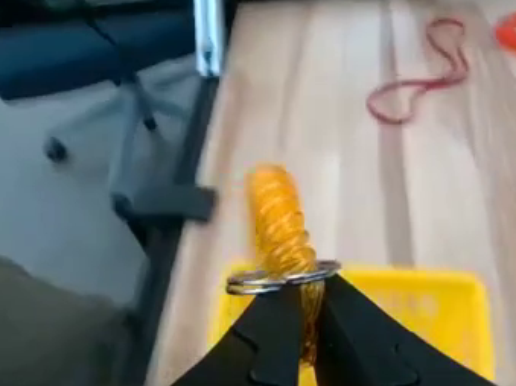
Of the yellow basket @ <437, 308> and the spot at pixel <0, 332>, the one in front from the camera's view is the yellow basket @ <437, 308>.
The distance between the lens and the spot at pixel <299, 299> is 3.5 in.
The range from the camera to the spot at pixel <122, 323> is 11.2 in.
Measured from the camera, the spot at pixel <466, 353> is 7.9 in away.
